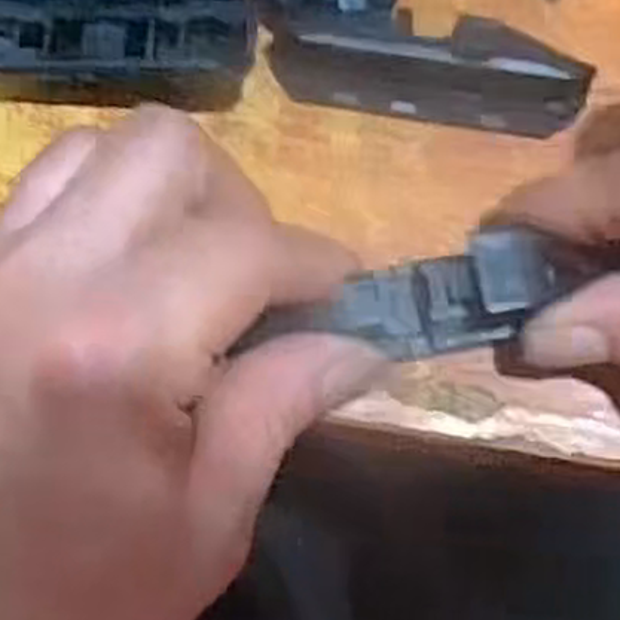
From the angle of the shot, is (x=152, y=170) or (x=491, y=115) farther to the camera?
(x=491, y=115)

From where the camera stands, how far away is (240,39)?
27.2 cm

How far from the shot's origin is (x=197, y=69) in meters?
0.270

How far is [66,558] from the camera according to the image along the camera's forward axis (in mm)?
196

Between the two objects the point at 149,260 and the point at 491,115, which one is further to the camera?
the point at 491,115

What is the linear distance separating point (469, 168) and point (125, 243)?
0.101m

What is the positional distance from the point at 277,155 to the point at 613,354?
93mm

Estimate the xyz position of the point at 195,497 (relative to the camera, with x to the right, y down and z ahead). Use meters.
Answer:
(-0.022, 0.036, 0.220)

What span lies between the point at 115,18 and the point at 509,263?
4.29 inches

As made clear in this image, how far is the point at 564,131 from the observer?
0.282m

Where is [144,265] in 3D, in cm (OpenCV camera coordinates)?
(-3.1, -0.8, 21.2)

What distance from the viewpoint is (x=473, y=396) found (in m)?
0.267

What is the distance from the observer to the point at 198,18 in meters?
0.272

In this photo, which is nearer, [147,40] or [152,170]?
[152,170]

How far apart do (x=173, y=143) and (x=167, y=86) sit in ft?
0.163

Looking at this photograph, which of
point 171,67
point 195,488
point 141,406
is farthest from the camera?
point 171,67

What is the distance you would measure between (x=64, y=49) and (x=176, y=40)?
0.027 m

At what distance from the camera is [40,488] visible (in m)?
0.194

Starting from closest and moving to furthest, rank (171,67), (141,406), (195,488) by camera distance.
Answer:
(141,406) → (195,488) → (171,67)

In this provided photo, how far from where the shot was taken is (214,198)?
0.232 meters

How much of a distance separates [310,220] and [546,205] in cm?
5.9

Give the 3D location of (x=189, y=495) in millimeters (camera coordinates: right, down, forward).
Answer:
(-23, 36, 219)

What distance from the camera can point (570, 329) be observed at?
24.7cm
